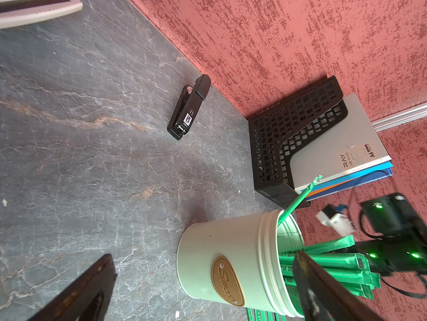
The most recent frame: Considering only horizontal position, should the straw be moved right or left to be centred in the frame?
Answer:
Left
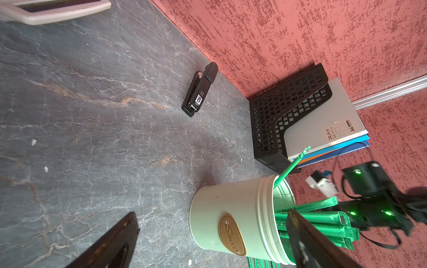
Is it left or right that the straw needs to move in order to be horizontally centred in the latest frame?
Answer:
Left
